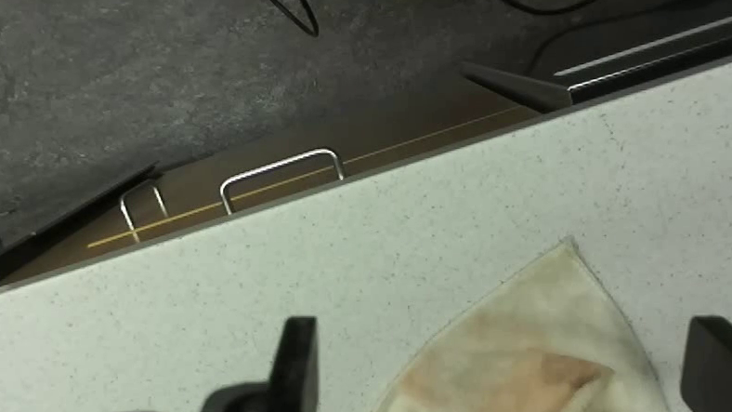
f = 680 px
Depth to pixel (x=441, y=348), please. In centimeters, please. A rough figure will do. 49 centimeters.
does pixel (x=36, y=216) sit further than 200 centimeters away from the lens No.
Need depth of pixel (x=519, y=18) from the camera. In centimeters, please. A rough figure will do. 121 centimeters.
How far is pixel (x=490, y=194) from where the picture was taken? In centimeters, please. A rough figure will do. 46 centimeters.
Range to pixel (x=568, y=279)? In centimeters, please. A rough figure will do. 48 centimeters.
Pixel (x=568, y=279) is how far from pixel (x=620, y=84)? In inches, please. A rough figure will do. 6 inches.
